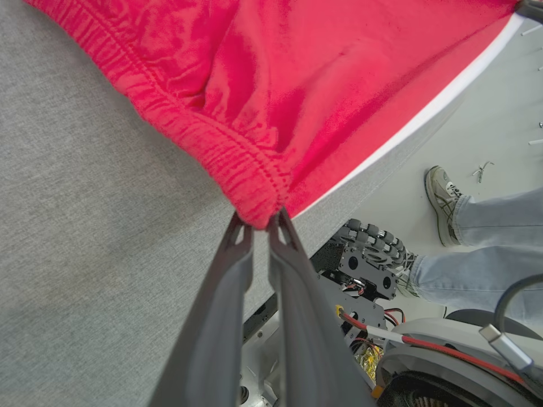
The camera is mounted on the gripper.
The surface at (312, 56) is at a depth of 19.9 cm.
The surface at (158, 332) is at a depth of 17.1 cm.
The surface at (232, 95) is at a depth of 15.5 cm.
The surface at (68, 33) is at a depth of 13.5 cm.
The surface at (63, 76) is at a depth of 14.0 cm.
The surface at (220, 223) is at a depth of 19.3 cm.
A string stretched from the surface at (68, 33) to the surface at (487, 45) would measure 28.9 cm.
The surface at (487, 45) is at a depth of 21.4 cm.
